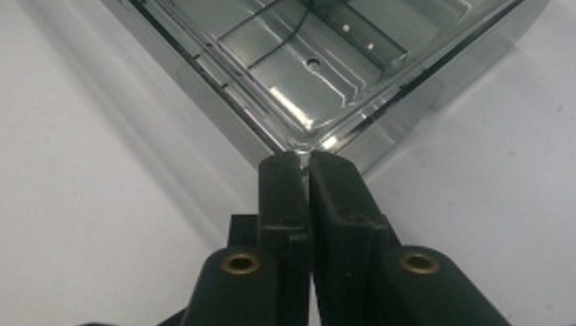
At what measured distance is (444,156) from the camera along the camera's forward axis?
16.6cm

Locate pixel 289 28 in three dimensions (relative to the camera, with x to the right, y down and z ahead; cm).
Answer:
(0.0, -5.4, 18.5)

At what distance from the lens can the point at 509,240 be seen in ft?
0.504

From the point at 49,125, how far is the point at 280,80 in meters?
0.090

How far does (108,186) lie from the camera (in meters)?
0.158

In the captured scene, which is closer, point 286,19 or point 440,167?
point 440,167

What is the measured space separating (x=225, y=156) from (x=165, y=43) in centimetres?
4.8

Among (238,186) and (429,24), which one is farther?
(429,24)

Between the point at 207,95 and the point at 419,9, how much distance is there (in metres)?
0.106

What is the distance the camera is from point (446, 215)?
157 mm

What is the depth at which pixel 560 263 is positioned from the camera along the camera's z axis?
0.495 ft

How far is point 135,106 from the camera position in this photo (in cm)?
17.2

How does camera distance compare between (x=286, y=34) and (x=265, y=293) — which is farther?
(x=286, y=34)

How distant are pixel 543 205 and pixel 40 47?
200mm

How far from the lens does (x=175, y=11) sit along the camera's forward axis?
131 millimetres

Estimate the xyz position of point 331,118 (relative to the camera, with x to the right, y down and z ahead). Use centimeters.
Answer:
(1.0, -1.0, 10.9)

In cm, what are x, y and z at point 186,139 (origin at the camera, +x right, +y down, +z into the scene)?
(-3.8, -0.9, 16.7)

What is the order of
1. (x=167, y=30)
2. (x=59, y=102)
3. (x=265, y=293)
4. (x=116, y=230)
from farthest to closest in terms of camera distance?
1. (x=59, y=102)
2. (x=116, y=230)
3. (x=167, y=30)
4. (x=265, y=293)

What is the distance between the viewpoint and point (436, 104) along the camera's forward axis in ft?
0.535

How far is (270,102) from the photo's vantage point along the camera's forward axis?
0.117m

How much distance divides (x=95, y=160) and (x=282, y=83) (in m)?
0.076

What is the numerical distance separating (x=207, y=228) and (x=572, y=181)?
12.6cm

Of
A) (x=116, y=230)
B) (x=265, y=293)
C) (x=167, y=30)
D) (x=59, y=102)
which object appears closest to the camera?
(x=265, y=293)
